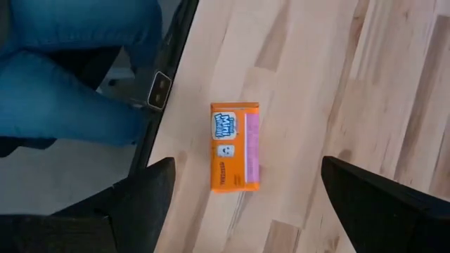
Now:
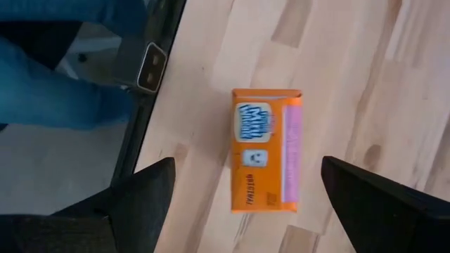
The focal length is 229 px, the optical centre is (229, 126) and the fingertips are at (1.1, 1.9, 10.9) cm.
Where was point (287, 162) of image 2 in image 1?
[248, 153]
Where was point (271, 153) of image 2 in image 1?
[237, 147]
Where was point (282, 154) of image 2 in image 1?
[244, 148]
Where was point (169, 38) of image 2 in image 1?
[173, 68]
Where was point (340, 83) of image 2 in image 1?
[312, 99]
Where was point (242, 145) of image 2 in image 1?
[217, 141]
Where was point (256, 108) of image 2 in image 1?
[226, 115]
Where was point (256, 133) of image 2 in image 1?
[226, 133]
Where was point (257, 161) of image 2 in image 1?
[227, 153]
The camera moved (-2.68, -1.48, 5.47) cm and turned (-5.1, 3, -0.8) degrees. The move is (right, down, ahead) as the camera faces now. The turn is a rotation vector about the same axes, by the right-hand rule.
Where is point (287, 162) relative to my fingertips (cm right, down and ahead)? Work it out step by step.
Same point in image 1: (248, 153)
Lens distortion: small
With the camera's turn undone = (248, 153) rotated by (5.1, -3, 0.8) degrees = (236, 133)
Disparity in x = 236 - 287 = -51 px
Pixels from centre = 236 - 229 = 7 px
Depth = (focal length * move right - pixels from centre * move ahead) / disparity = (229 * (-2.68) - 7 * 5.47) / (-51) = (-613.72 - 38.29) / (-51) = -652.01 / (-51) = 12.8 cm
Right of the camera = (x - centre x) * depth / focal length = (287 - 229) * 12.8 / 229 = 3.2 cm
Down from the camera = (y - centre y) * depth / focal length = (162 - 126) * 12.8 / 229 = 2.0 cm
Offset = (right, down, depth) - fingertips = (3.2, 2.0, 12.8) - (1.1, 1.9, 10.9) = (2.1, 0.1, 1.9) cm
Would closing now pinch that exact spot? no
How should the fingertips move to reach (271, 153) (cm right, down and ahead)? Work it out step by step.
Same point in image 1: (237, 147)
Lens distortion: small
With the camera's turn undone = (237, 147) rotated by (5.1, -3, 0.8) degrees = (225, 127)
Disparity in x = 225 - 271 = -46 px
Pixels from centre = 225 - 229 = -4 px
Depth = (focal length * move right - pixels from centre * move ahead) / disparity = (229 * (-2.68) - (-4) * 5.47) / (-46) = (-613.72 - (-21.88)) / (-46) = -591.84 / (-46) = 12.9 cm
Right of the camera = (x - centre x) * depth / focal length = (271 - 229) * 12.9 / 229 = 2.4 cm
Down from the camera = (y - centre y) * depth / focal length = (153 - 126) * 12.9 / 229 = 1.5 cm
Offset = (right, down, depth) - fingertips = (2.4, 1.5, 12.9) - (1.1, 1.9, 10.9) = (1.3, -0.4, 2.0) cm
Would closing now pinch that exact spot? no
